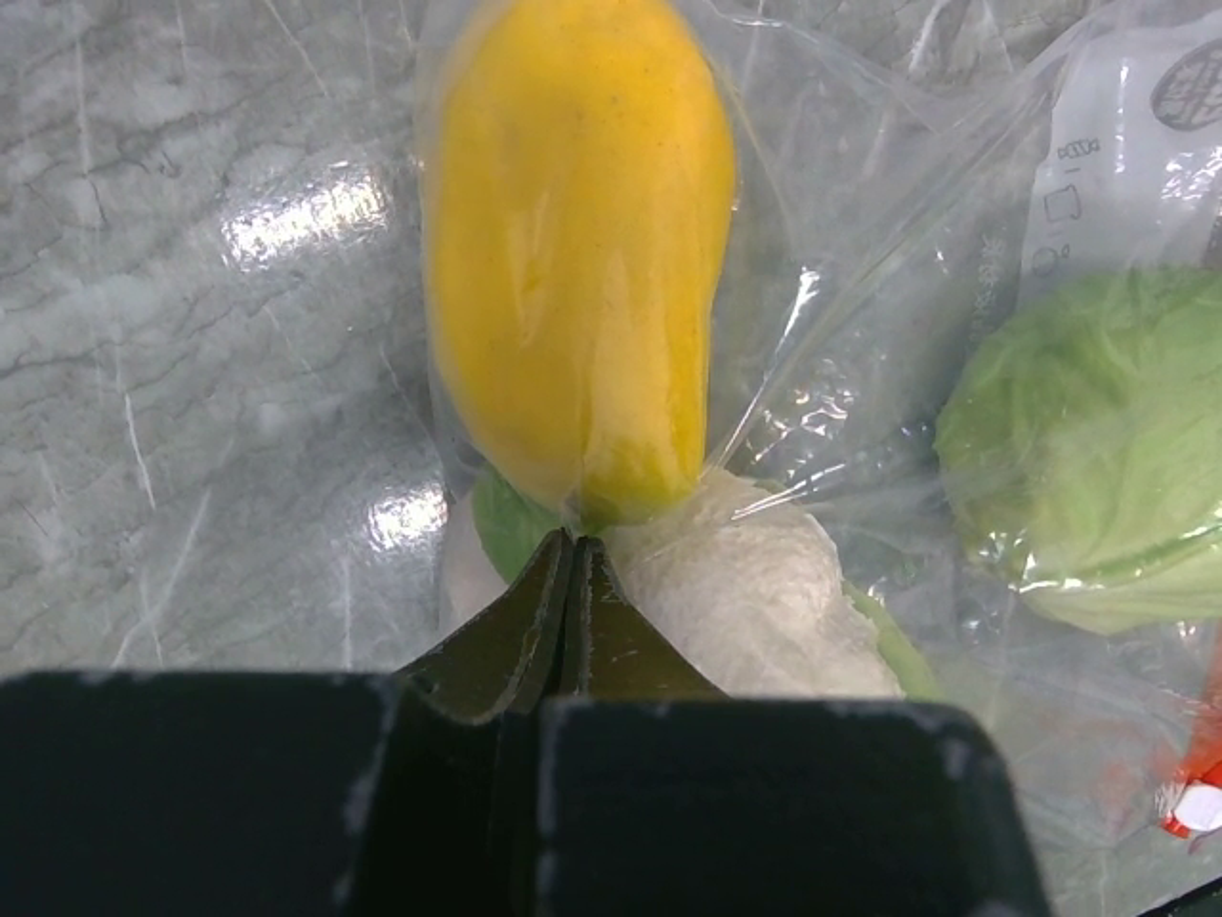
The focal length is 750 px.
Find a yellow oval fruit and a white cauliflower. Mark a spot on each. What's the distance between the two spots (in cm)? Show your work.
Yellow oval fruit: at (573, 249), depth ≈ 13.3 cm
White cauliflower: at (755, 602), depth ≈ 15.5 cm
Difference in the image plane ≈ 7.6 cm
Depth difference = 15.5 - 13.3 = 2.2 cm
Distance = sqrt(difference in the image plane^2 + depth difference^2) = sqrt(7.6^2 + 2.2^2) = 7.9 cm
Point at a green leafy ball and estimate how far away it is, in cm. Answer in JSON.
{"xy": [1098, 459], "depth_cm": 19.5}
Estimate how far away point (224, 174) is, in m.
0.179
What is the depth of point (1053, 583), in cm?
20.2
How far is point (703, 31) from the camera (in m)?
0.192
